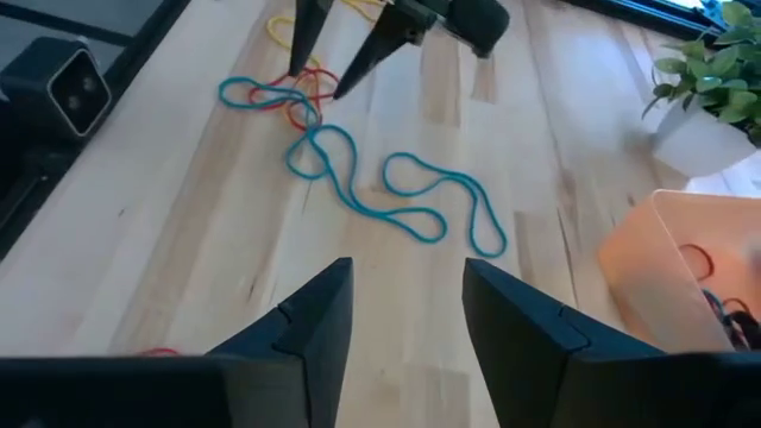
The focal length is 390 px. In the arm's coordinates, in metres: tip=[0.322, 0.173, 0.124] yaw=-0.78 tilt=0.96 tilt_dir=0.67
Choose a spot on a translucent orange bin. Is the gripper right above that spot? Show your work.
Translucent orange bin: at (667, 243)
Spot straight below the gripper: (354, 376)
Error right in the image ≈ 0.196 m
Error up in the image ≈ 0.078 m
Image right, in the arm's axes = (cos(yaw), sin(yaw)) = (cos(-0.78), sin(-0.78)) = (0.711, -0.703)
Image up, in the arm's axes = (-sin(yaw), cos(yaw)) = (0.703, 0.711)
Move = error right × image right + error up × image up = 0.196 × (0.711, -0.703) + 0.078 × (0.703, 0.711) = (0.194, -0.082) m
Target = tip + move = (0.322, 0.173) + (0.194, -0.082) = (0.516, 0.091) m
Distance to move = √(0.194² + (-0.082)²) = 0.211 m
Lined up (within 0.02 m)? 0.211 ≥ 0.02, so no
